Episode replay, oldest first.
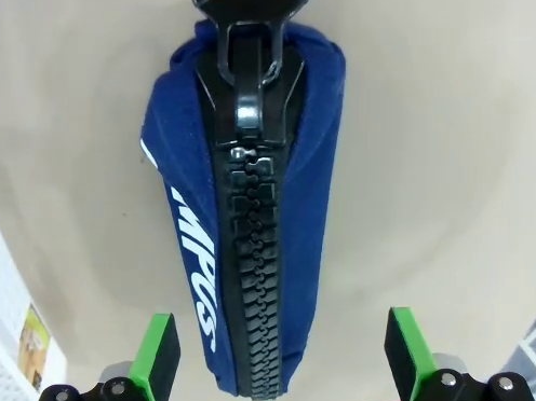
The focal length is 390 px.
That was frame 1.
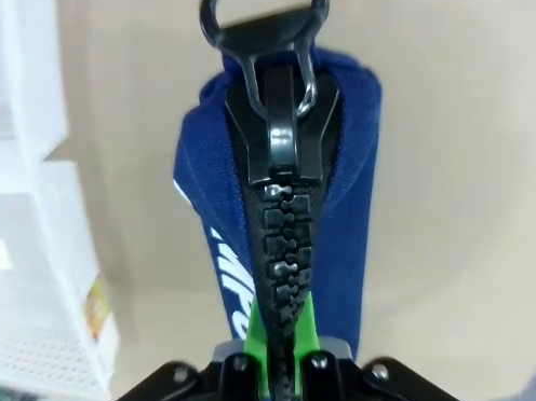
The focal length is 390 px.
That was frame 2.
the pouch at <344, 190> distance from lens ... 109 mm
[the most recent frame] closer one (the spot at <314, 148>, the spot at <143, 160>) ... the spot at <314, 148>
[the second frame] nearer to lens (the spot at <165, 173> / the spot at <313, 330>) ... the spot at <313, 330>
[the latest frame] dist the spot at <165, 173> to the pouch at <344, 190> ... 202 mm
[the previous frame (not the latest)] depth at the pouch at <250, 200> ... 122 mm
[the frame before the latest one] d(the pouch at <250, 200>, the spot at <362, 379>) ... 328 mm
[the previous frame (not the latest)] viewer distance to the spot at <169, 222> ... 237 mm
